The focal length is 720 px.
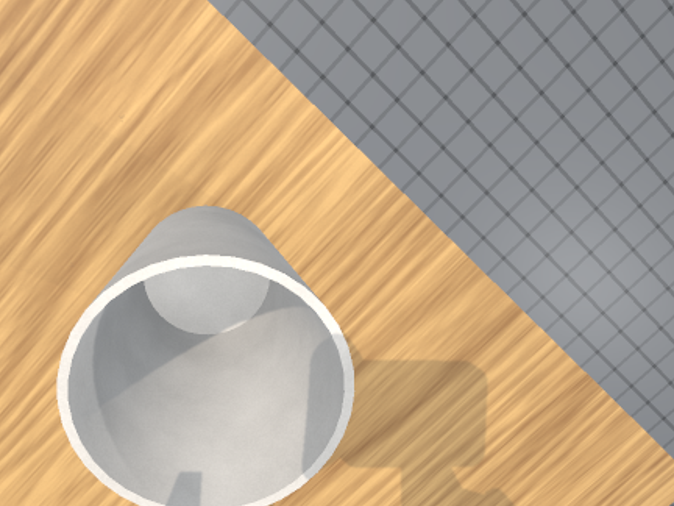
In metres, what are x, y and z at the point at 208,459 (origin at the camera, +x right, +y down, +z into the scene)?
(-0.043, 0.069, 0.233)

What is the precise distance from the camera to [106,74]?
10.83 inches

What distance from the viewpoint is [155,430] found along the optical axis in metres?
0.24

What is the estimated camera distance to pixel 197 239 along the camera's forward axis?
0.700ft

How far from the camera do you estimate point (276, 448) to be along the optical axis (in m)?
0.23

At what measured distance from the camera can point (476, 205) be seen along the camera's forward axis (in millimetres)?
990

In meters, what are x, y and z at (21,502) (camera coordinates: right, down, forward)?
(-0.150, 0.118, 0.321)

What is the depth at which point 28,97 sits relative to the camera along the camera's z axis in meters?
0.27

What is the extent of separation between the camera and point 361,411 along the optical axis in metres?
0.34

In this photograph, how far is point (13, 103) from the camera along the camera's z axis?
0.27m
